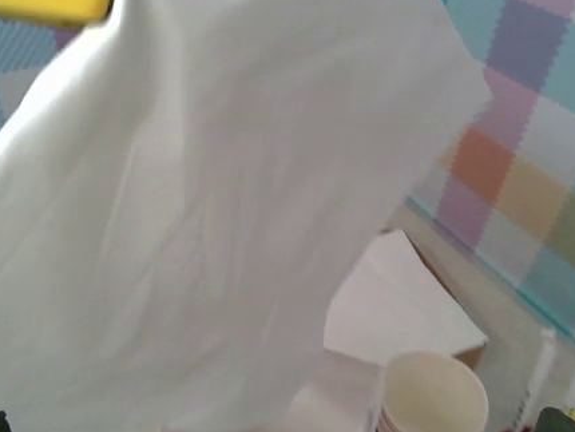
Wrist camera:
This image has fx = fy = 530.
<question>Can you tell how far the surface at (50, 133) is from the camera? Roughly is fine.</question>
<answer>Somewhere near 116 mm.</answer>
<question>Depth of the surface at (506, 400) from the viewer? Roughly is fine.</question>
<answer>Roughly 613 mm.</answer>
<question>The surface at (384, 249) closer than 500 mm to the lens? (yes/no)</question>
<answer>No.</answer>
<question>What depth would a depth sensor at the camera report for the surface at (559, 134)? Roughly is fine.</question>
<answer>It's roughly 639 mm from the lens.</answer>
